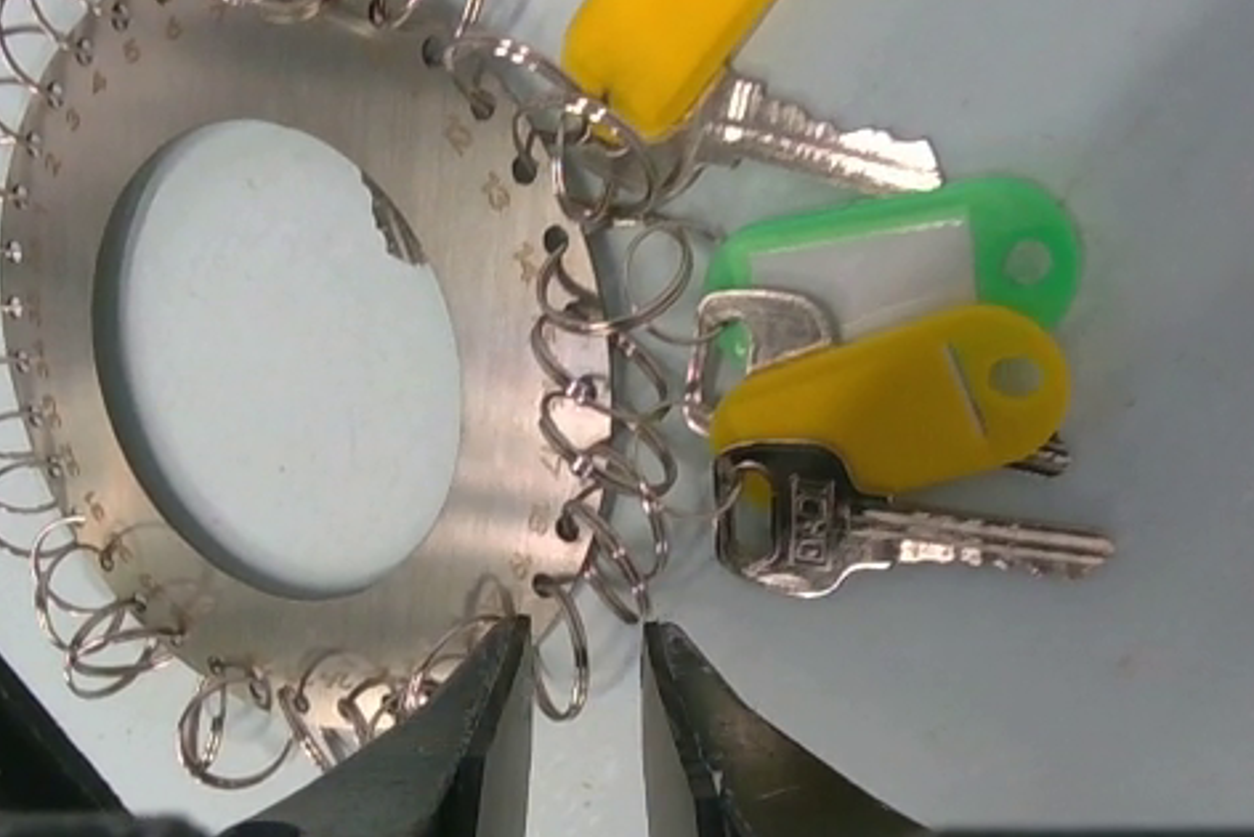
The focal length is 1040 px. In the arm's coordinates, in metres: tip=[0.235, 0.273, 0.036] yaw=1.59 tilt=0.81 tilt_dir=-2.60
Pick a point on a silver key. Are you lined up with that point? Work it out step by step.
Silver key: pixel (737, 126)
Where the gripper would land if lowered straight down: (649, 603)
Gap right in the image ≈ 0.015 m
Gap up in the image ≈ 0.072 m
Image right, in the arm's axes = (cos(yaw), sin(yaw)) = (cos(1.59), sin(1.59)) = (-0.019, 1.000)
Image up, in the arm's axes = (-sin(yaw), cos(yaw)) = (-1.000, -0.019)
Move = gap right × image right + gap up × image up = 0.015 × (-0.019, 1.000) + 0.072 × (-1.000, -0.019) = (-0.072, 0.014) m
Goal = tip + move = (0.235, 0.273) + (-0.072, 0.014) = (0.163, 0.287) m
Distance to move = √((-0.072)² + 0.014²) = 0.073 m
Lined up (within 0.02 m)? 0.073 ≥ 0.02, so no
